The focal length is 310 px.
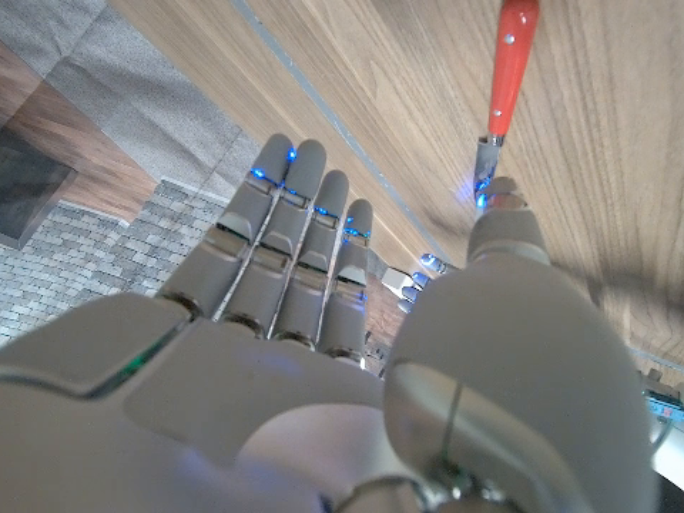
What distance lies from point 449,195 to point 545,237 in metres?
0.102

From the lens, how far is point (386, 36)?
0.706 feet

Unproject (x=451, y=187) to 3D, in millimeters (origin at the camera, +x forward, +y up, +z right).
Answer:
(332, 67, 115)

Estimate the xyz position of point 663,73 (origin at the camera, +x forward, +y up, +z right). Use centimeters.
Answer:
(14.4, 7.8, 14.8)

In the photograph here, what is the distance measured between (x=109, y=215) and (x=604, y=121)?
58.8 centimetres

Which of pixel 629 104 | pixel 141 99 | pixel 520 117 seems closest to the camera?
pixel 629 104

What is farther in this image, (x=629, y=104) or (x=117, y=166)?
(x=117, y=166)

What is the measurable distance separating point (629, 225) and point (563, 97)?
0.123 metres

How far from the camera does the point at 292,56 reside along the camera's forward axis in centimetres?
29.4

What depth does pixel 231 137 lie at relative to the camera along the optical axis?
56.6 centimetres

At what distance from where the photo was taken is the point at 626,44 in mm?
143

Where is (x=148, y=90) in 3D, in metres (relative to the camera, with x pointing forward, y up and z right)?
(0.481, 0.227, -0.285)

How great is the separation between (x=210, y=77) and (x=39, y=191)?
0.266 metres

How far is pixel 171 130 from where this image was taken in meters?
0.510

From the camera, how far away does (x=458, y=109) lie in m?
0.234

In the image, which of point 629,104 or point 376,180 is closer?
point 629,104

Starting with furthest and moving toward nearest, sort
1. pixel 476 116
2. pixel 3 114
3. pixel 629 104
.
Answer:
1. pixel 3 114
2. pixel 476 116
3. pixel 629 104

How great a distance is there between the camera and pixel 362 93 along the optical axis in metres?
0.282

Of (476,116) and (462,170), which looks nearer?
(476,116)

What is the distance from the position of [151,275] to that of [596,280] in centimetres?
63.3

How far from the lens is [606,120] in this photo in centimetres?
17.8

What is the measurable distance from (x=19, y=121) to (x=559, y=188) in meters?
0.609

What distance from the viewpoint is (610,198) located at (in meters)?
0.224
